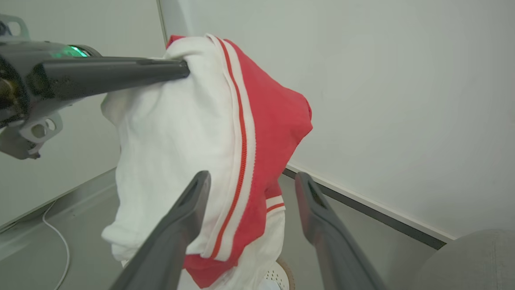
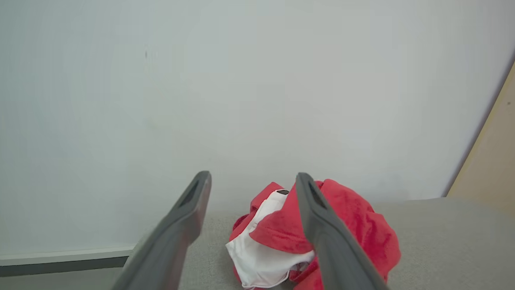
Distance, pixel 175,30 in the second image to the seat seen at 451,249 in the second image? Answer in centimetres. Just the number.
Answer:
68.0
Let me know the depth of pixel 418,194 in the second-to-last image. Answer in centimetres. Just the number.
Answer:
60.5
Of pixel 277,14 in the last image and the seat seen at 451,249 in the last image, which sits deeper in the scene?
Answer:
pixel 277,14 in the last image
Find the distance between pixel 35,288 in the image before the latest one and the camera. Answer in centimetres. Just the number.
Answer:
43.8
